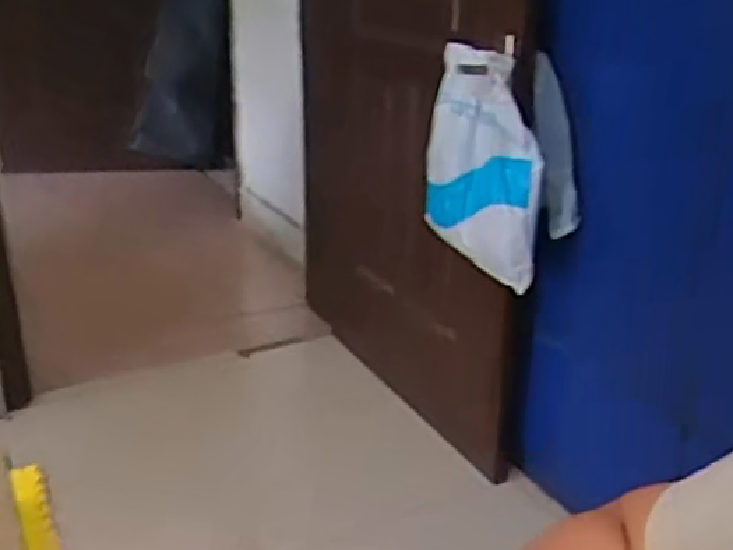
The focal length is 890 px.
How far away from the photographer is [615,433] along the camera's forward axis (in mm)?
1723

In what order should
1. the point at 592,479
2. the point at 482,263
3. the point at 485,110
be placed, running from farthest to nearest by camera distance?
the point at 592,479 → the point at 482,263 → the point at 485,110

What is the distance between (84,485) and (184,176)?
1159 millimetres

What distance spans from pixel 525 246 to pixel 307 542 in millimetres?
707

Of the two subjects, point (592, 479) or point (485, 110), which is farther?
point (592, 479)

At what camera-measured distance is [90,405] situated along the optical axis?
190.4 cm

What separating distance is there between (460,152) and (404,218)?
0.885ft

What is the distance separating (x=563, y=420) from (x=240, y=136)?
1.00 metres

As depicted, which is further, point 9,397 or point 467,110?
point 9,397

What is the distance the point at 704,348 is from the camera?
5.498 ft

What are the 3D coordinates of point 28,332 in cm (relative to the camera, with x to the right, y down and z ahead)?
(-74.8, 12.8, 200.6)

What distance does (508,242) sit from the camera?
152.1 centimetres

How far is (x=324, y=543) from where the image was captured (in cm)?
170.1

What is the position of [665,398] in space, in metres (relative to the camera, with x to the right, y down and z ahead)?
(0.585, 0.242, 1.710)

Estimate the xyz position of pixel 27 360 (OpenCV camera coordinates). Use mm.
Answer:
(-741, 188, 1979)

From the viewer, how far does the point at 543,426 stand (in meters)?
1.74

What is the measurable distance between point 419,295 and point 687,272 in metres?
0.51

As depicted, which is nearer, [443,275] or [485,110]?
[485,110]

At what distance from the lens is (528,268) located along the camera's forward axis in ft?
5.01

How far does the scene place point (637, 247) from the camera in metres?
1.63

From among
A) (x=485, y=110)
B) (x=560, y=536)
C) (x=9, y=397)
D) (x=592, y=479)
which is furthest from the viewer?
(x=9, y=397)

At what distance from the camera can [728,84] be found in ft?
4.90

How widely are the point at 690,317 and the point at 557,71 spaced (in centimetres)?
56.8
